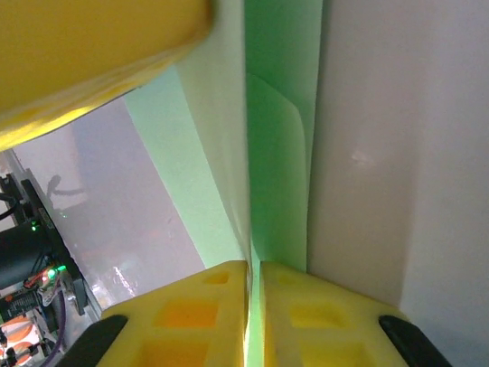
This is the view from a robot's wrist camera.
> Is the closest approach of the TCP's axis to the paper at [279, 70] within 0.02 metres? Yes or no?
no
